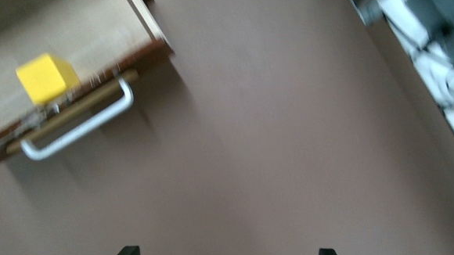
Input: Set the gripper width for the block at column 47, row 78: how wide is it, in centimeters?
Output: I'd put it at 6.4 cm.
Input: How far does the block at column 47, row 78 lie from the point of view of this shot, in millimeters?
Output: I'd say 370 mm.
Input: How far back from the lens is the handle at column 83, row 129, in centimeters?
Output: Depth: 40.1 cm.
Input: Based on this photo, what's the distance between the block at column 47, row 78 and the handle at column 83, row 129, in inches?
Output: About 2.9 in.
